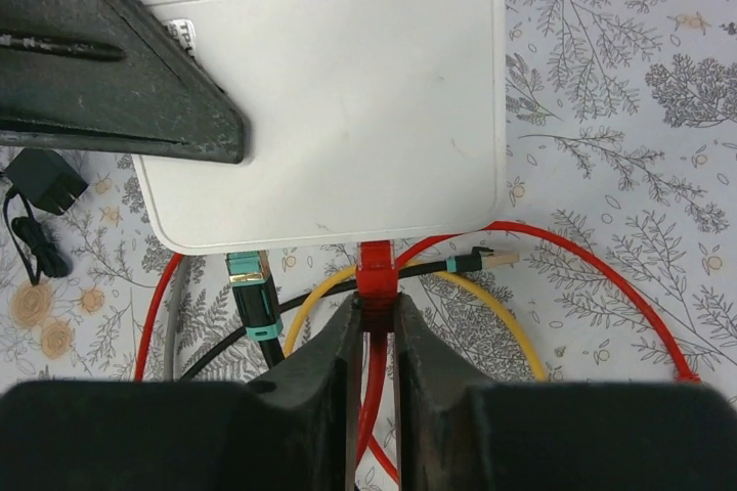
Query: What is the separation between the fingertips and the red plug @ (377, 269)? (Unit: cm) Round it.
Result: About 2 cm
